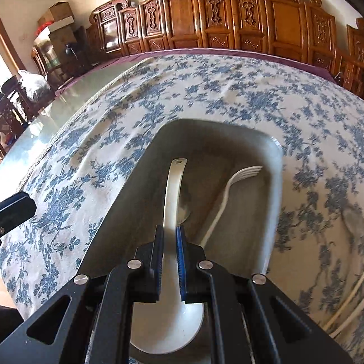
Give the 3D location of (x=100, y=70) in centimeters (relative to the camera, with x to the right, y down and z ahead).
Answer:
(-36.0, -52.2, 60.9)

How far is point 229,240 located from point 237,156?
9.0 cm

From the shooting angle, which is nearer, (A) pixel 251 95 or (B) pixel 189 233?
(B) pixel 189 233

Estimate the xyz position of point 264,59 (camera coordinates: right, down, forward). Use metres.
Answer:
(0.469, -0.678, 0.692)

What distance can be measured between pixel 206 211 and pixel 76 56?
5.901 ft

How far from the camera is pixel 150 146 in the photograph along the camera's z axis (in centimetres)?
16.1

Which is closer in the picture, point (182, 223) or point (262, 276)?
point (262, 276)

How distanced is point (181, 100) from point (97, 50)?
1697 millimetres

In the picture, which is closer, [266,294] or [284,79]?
[266,294]

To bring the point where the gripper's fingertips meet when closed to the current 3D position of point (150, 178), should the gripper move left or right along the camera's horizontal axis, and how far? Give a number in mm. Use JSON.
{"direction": "left", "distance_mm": 23}

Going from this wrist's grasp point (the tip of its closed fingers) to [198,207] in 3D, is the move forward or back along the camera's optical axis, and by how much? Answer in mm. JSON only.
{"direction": "forward", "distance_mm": 48}

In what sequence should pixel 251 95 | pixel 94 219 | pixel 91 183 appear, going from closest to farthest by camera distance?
pixel 94 219, pixel 91 183, pixel 251 95

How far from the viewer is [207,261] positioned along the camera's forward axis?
8.2 cm

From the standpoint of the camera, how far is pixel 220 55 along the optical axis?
1.461 ft

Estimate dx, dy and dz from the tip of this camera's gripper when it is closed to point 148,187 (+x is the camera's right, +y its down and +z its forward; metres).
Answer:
(-0.025, -0.037, 0.045)

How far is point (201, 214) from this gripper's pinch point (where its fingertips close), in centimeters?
5.3

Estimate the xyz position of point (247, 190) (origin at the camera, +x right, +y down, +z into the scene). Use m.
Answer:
(0.070, 0.008, 0.177)

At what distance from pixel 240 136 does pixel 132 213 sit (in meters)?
0.129

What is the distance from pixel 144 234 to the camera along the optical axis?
0.167 metres

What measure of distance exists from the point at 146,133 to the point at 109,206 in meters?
0.128

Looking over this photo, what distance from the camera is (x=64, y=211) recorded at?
0.663ft

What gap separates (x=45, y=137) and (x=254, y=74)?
22.49 inches

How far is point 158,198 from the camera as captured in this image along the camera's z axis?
0.611 feet

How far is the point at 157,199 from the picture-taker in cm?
18.6

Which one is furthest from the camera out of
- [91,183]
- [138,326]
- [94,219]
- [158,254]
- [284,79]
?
[284,79]

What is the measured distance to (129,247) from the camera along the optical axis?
0.512 feet

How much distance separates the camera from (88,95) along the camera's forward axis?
0.440 metres
